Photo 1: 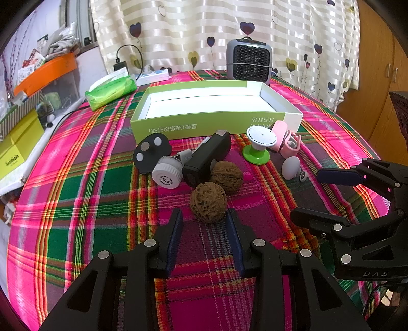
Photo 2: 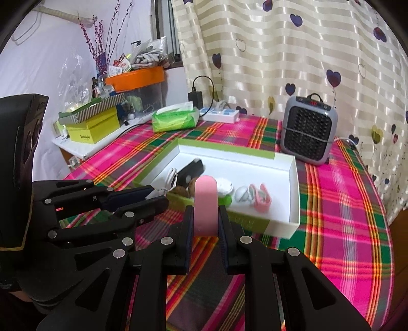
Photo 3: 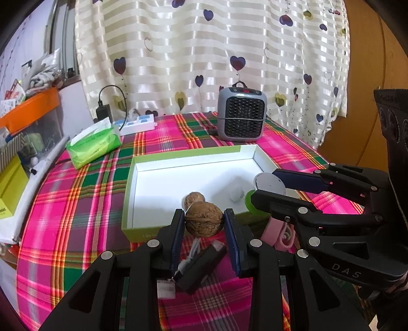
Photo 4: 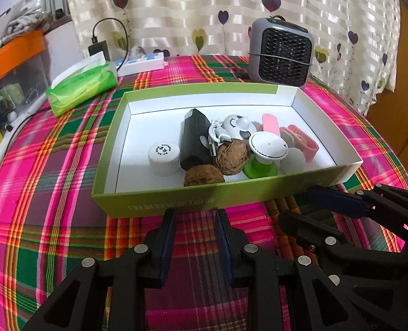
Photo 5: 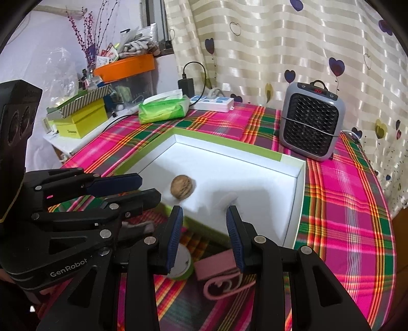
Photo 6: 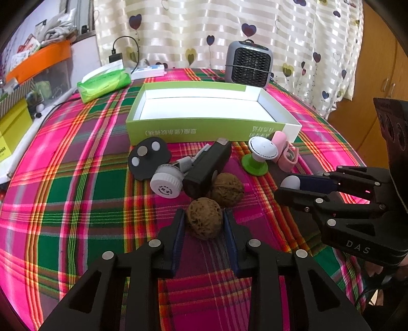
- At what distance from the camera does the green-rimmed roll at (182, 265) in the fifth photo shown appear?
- Maybe 5 inches.
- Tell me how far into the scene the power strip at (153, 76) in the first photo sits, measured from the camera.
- That's 16 inches.
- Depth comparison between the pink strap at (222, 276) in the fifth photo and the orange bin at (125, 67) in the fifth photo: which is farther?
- It's the orange bin.
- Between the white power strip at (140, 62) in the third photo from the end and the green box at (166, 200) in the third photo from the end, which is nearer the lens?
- The green box is closest.
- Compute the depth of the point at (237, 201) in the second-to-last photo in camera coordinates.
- Around 8 inches.
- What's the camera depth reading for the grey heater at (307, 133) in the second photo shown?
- About 10 inches from the camera.
